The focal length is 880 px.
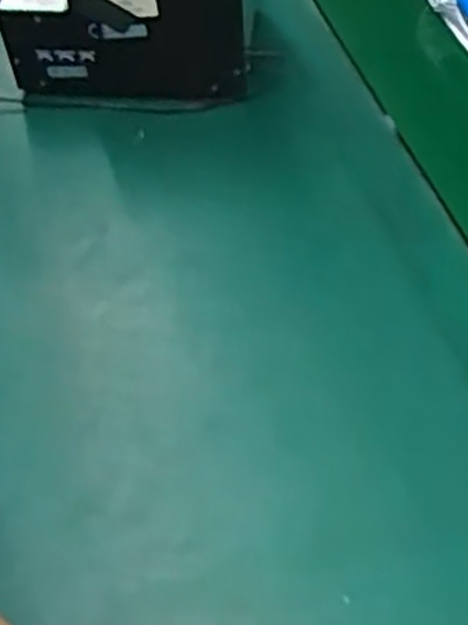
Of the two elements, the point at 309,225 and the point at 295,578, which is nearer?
the point at 295,578

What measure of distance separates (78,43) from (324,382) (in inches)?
12.75

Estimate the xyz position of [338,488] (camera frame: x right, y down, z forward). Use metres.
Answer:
(0.060, 0.100, 0.504)

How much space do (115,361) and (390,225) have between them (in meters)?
0.219

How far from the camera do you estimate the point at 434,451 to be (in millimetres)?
517

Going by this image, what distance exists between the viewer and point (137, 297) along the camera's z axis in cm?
59.6

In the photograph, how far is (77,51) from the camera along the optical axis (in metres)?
0.674

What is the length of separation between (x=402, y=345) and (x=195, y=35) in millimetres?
278

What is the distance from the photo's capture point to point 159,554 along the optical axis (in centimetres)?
49.1

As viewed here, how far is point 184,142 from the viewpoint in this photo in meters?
0.687

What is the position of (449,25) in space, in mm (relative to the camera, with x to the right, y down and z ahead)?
(196, -262, 772)

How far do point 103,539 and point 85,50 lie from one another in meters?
0.367

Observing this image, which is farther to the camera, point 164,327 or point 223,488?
point 164,327

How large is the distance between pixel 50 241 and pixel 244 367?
0.169 meters

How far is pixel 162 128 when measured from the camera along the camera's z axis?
27.30 inches

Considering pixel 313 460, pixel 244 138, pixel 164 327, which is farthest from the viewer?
pixel 244 138

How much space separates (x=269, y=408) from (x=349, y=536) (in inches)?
3.80

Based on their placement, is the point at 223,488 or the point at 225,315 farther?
the point at 225,315

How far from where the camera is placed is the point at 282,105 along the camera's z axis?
2.287 feet

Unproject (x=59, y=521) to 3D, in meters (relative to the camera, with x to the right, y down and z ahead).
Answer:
(-0.097, 0.116, 0.513)

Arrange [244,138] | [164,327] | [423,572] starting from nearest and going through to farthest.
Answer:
[423,572] → [164,327] → [244,138]

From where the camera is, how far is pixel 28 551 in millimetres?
505

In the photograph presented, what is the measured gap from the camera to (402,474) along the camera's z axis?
50.9 centimetres
